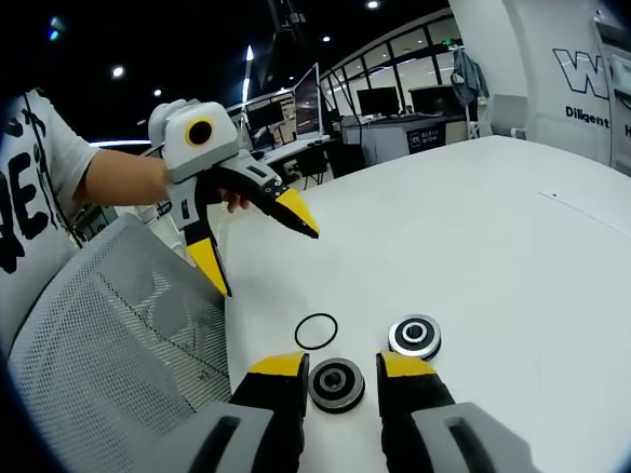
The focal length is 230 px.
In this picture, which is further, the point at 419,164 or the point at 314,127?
the point at 314,127

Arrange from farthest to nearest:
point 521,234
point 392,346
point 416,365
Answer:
1. point 521,234
2. point 392,346
3. point 416,365

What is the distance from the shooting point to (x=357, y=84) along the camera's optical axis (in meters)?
3.913

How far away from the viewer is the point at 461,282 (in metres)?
0.199

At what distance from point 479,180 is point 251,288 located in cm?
49.0

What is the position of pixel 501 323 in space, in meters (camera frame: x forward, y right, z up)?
(0.140, 0.162, -0.076)

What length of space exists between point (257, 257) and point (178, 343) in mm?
207

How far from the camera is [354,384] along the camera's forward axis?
0.442 ft

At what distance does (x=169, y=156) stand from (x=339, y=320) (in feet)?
0.738

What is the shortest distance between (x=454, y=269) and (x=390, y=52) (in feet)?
13.999

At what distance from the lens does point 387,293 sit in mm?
225

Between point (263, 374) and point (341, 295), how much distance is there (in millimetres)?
171

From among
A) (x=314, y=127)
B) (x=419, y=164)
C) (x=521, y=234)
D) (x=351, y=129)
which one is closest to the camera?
(x=521, y=234)

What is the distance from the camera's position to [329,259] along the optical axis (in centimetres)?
31.1

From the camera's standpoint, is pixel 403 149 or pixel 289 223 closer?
pixel 289 223

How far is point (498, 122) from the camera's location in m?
1.424

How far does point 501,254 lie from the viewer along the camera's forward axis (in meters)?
0.206

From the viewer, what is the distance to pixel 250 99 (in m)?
4.372

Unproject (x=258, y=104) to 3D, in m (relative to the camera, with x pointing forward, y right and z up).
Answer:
(4.610, -1.381, 3.093)

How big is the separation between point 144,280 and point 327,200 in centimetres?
40.3

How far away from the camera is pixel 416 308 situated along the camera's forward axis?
0.195 m

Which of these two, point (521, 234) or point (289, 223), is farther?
point (521, 234)

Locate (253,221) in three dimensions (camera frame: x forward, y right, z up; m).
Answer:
(0.539, -0.150, 0.036)
